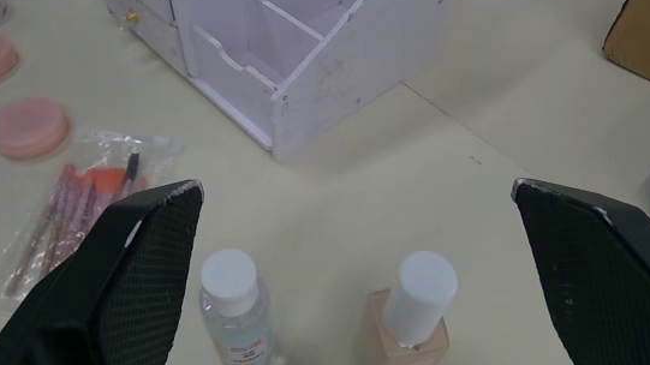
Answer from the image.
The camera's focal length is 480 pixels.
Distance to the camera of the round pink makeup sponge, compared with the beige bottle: farther.
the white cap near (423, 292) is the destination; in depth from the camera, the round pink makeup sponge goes closer
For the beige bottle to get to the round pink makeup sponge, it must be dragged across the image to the left.
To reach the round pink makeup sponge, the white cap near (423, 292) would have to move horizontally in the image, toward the left.
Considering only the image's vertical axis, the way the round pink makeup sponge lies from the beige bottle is up.
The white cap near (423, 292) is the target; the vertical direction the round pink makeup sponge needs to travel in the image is down.
